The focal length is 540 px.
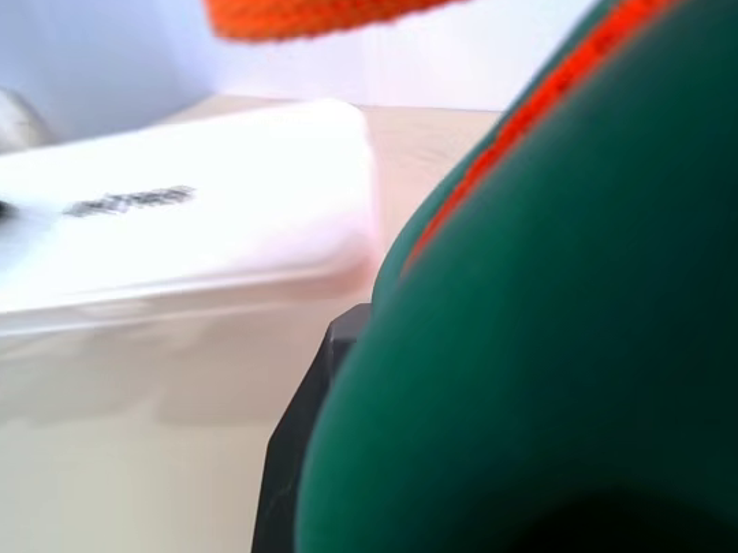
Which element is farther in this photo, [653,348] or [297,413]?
[297,413]

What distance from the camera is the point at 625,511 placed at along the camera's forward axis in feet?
0.206

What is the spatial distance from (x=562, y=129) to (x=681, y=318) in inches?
0.95

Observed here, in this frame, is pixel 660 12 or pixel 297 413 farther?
pixel 297 413

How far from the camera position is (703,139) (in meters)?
0.054

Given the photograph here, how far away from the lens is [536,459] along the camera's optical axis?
0.064 meters

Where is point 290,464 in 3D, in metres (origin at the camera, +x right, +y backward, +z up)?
(-0.012, -0.081, -0.028)

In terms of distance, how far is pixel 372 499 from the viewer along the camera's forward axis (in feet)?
0.226

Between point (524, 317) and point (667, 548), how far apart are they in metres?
0.031

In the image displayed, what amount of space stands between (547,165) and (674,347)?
0.024 meters

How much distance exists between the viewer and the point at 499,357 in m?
0.064

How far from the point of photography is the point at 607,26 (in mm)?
65

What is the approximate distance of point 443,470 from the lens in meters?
0.067

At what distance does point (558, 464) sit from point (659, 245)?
0.027 m

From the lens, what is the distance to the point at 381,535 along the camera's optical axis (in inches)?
2.69

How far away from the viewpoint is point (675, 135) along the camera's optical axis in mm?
55

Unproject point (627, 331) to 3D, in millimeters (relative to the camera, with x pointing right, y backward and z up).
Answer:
(28, -58, -6)

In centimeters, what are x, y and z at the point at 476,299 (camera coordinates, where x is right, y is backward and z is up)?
(1.3, -6.5, -0.3)
